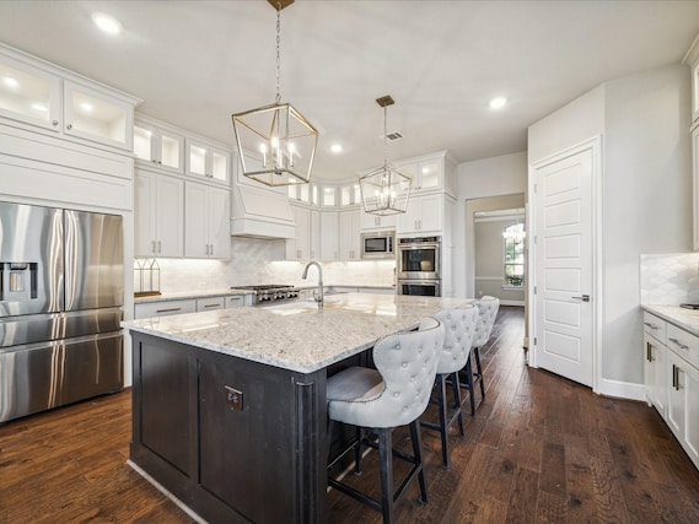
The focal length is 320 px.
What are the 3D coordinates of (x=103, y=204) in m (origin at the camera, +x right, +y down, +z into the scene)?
(-2.34, -0.55, 3.04)

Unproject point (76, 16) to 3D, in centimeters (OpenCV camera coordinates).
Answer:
(-186, -167, 217)

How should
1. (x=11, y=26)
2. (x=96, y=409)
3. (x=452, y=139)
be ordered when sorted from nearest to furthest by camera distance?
1. (x=11, y=26)
2. (x=96, y=409)
3. (x=452, y=139)

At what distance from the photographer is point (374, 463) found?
80.5 inches

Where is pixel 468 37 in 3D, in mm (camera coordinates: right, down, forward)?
(886, -1677, 2432)

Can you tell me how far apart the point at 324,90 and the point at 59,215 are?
261 centimetres

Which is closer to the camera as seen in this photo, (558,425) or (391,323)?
(391,323)

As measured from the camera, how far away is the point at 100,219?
299cm

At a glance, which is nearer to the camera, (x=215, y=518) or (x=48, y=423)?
(x=215, y=518)

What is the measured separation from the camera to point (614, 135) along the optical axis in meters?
3.12

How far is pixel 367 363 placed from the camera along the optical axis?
232 cm

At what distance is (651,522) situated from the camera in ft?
5.25

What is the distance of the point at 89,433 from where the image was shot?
2387 millimetres

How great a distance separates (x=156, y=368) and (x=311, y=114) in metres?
3.01

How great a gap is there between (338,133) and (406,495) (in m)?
3.80

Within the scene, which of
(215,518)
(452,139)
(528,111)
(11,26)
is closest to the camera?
(215,518)

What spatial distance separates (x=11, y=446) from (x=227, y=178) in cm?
350

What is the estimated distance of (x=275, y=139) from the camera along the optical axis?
1.82 metres

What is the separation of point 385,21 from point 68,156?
2890 mm

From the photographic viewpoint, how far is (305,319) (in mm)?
2077

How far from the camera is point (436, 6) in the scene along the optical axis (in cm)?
214

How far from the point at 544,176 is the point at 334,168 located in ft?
10.6

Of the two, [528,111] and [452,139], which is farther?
[452,139]
